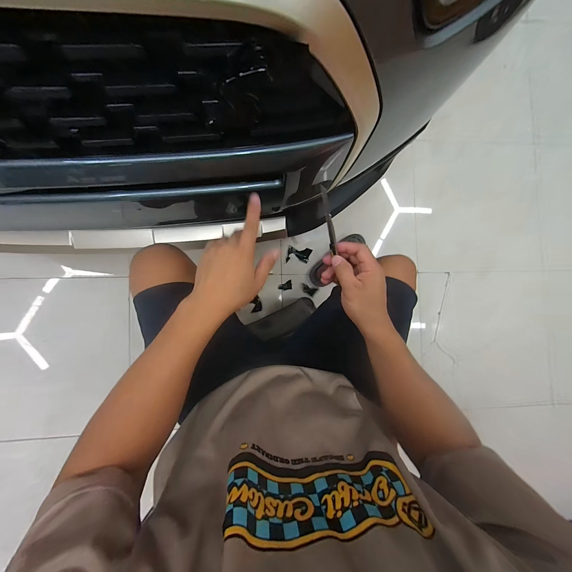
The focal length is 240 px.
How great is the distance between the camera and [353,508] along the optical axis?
22.5 cm

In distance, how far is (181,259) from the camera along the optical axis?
0.481 m

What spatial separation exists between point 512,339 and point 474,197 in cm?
67.7

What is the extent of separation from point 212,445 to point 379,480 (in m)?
0.209

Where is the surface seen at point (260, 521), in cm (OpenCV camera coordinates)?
(-2.2, 20.4, 21.1)

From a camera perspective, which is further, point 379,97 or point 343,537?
point 379,97

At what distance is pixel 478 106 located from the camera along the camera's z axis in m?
1.139

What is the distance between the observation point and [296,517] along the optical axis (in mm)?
222

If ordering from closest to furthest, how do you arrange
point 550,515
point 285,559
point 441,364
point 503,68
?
point 285,559 < point 550,515 < point 441,364 < point 503,68

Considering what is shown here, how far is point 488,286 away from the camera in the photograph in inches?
40.87

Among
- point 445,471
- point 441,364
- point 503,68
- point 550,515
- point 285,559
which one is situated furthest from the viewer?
point 503,68

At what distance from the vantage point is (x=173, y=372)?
0.934ft

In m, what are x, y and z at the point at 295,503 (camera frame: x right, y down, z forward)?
(0.009, 0.211, 0.236)

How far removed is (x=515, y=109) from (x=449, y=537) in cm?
167.5

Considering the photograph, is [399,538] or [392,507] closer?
[399,538]

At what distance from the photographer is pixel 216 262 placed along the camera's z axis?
30.8 centimetres

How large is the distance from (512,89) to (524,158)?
0.337 meters

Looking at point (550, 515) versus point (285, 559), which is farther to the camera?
point (550, 515)

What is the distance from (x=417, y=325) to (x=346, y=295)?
869 mm

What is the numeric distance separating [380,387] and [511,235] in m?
1.128

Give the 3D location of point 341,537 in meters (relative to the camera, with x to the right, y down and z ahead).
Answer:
(0.046, 0.212, 0.205)

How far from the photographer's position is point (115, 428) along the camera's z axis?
0.853 ft

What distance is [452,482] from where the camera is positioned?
0.893ft
